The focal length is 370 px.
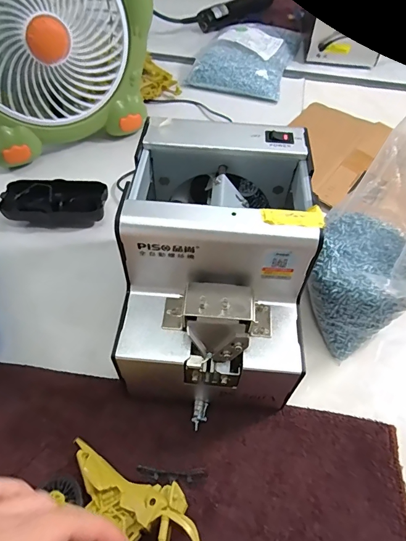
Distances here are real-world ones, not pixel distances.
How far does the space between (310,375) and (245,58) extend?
1.688 ft

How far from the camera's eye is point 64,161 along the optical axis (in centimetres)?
48.3

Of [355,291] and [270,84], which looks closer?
[355,291]

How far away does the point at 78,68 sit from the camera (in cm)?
42.2

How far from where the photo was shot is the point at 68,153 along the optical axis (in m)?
0.483

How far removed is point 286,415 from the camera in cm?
29.0

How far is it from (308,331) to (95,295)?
0.681ft

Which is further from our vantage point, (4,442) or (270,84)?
(270,84)

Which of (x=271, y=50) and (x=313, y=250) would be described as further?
(x=271, y=50)

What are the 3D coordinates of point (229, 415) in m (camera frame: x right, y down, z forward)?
(0.021, 0.114, 0.291)

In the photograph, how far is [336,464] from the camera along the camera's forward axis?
0.888ft

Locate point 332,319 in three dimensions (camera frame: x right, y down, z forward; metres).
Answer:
(0.113, 0.043, 0.323)

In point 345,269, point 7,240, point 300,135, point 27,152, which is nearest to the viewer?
point 300,135

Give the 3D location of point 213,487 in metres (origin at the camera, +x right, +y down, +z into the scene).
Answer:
(0.007, 0.154, 0.262)

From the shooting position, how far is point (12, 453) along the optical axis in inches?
10.71

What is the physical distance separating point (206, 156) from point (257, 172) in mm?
42

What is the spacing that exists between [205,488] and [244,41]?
0.652 m

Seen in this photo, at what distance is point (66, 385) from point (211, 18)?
2.350 feet

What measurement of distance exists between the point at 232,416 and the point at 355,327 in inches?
5.06

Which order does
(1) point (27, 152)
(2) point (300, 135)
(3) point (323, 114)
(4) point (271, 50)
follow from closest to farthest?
(2) point (300, 135)
(1) point (27, 152)
(3) point (323, 114)
(4) point (271, 50)

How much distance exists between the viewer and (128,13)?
0.417 meters

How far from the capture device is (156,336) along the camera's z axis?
0.250 metres

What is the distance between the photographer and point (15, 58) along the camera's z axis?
0.394m
